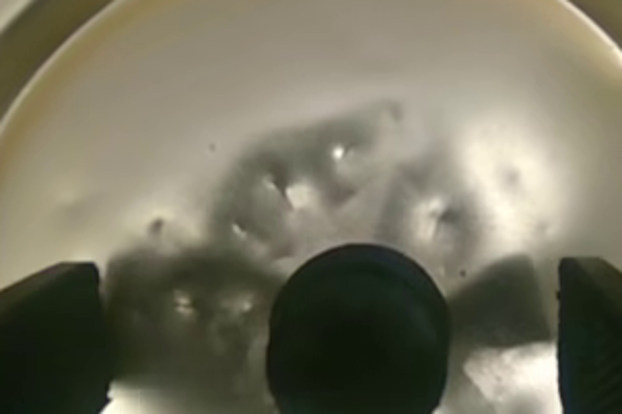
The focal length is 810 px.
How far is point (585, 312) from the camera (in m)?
0.11
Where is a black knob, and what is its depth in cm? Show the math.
Position in the image: (357, 351)
Endpoints: (268, 343), (449, 357)
Size in pixels = sqrt((449 - 268)^2 + (357 - 343)^2) = 182 px
Real size: about 2.4 cm
Distance = focal length * real size / size in pixels = 810 * 2.4 / 182 = 10.7 cm
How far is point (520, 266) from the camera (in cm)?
13.1
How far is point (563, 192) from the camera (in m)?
0.14
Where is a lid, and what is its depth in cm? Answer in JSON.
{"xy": [363, 54], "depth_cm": 13.5}
